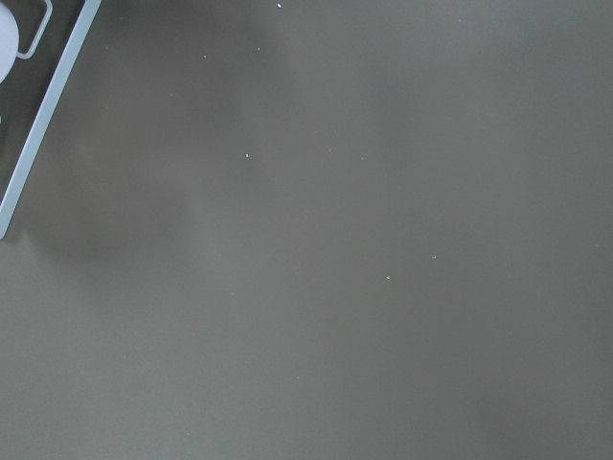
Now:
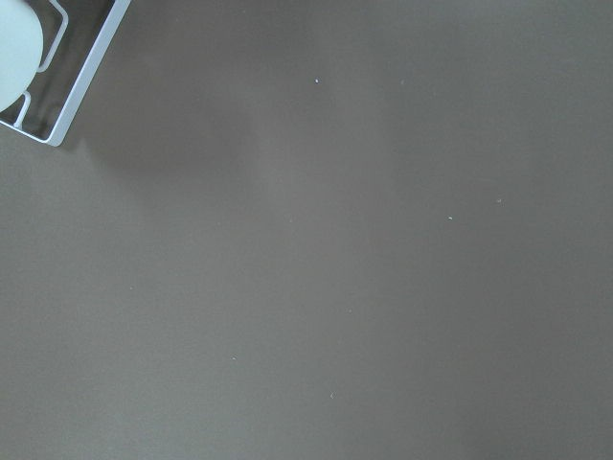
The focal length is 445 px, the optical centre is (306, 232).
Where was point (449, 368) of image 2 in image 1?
[400, 425]
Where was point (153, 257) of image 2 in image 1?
[101, 340]
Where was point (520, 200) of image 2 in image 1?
[455, 255]
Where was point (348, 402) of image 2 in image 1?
out of view
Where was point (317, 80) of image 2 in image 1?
[248, 155]
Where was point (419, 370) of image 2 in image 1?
[370, 429]
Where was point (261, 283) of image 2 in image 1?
[208, 356]
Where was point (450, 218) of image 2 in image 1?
[388, 277]
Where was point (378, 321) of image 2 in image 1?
[327, 385]
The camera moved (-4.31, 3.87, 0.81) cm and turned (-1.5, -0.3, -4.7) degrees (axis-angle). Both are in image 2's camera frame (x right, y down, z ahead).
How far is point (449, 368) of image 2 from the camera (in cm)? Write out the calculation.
Match in image 1: (400, 425)
Lens distortion: small
With the camera's turn undone = (400, 425) rotated by (1.5, 0.3, 4.7) degrees = (386, 419)
Parallax in x = 386 - 449 = -63 px
Pixels from centre = 386 - 306 = 80 px
Depth = (focal length * move right - pixels from centre * move ahead) / parallax = (445 * (-4.31) - 80 * 0.81) / (-63) = (-1917.95 - 64.8) / (-63) = -1982.75 / (-63) = 31.5 cm
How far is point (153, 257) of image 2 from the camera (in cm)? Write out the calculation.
Match in image 1: (101, 340)
Lens distortion: small
With the camera's turn undone = (101, 340) rotated by (1.5, 0.3, 4.7) degrees = (97, 311)
Parallax in x = 97 - 153 = -56 px
Pixels from centre = 97 - 306 = -209 px
Depth = (focal length * move right - pixels from centre * move ahead) / parallax = (445 * (-4.31) - (-209) * 0.81) / (-56) = (-1917.95 - (-169.29)) / (-56) = -1748.66 / (-56) = 31.2 cm
